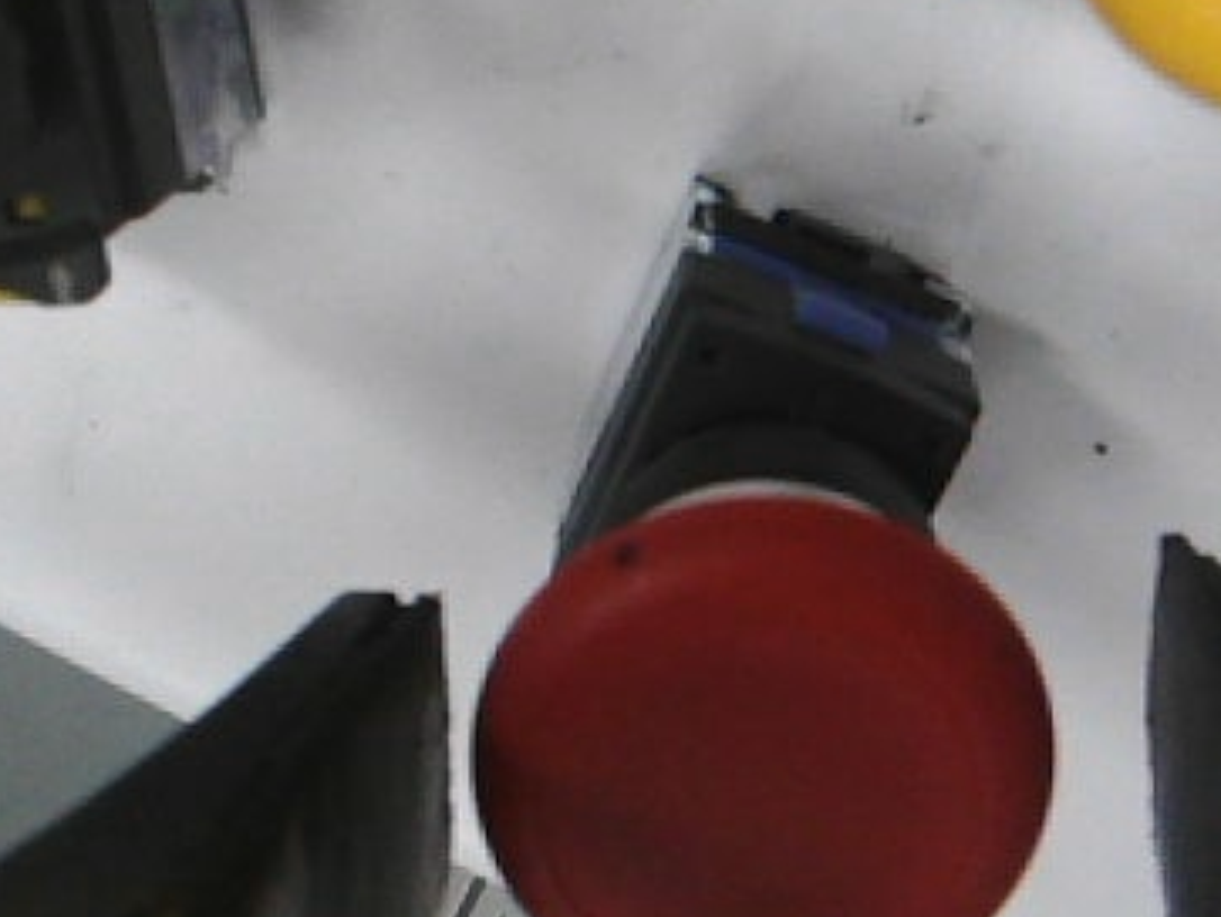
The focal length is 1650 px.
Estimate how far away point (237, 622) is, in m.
0.19
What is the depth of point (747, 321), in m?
0.14
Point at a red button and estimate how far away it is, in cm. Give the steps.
Pixel: (763, 726)
Endpoints: (477, 756), (1050, 756)
Apparent size = 1050 - 477 = 573 px
True size ≈ 3.7 cm
Depth = focal length · true size / apparent size = 1650 · 3.7 / 573 = 10.7 cm
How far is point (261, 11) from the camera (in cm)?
16.5
